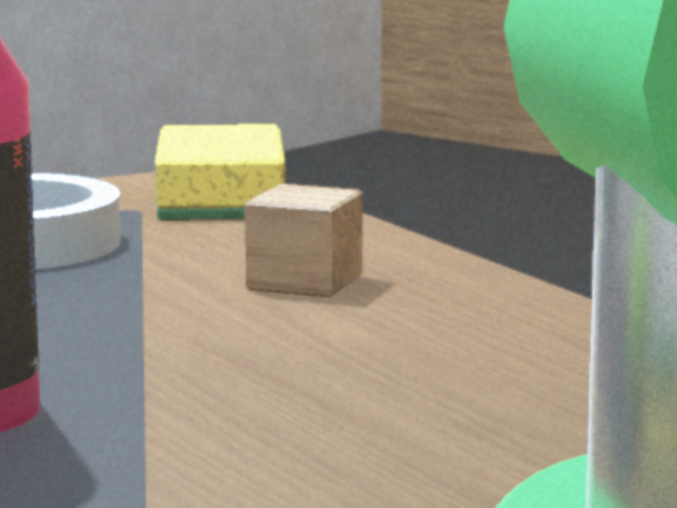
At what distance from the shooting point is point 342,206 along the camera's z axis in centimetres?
83.4

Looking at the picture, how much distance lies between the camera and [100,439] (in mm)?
656

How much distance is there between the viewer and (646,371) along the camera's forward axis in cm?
45.6

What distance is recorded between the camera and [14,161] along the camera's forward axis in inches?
25.57

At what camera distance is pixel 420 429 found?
665 mm

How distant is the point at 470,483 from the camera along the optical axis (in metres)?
0.614

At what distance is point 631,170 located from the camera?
17.08 inches
